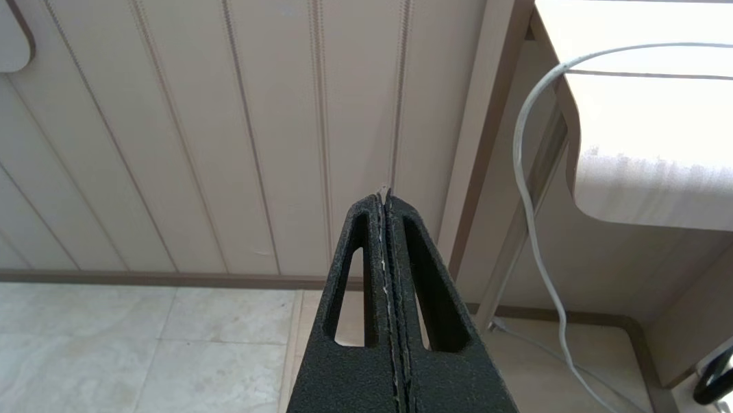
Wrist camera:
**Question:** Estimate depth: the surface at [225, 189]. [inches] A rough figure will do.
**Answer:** 31 inches.

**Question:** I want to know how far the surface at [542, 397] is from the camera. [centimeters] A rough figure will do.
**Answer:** 88 centimeters.

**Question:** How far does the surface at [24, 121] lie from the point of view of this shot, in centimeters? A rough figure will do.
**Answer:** 68 centimeters.

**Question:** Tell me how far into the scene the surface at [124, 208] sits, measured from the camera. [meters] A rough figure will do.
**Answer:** 0.81 meters.

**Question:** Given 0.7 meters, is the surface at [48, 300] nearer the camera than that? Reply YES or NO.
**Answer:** NO.

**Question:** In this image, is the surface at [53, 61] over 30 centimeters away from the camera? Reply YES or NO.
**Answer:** YES.

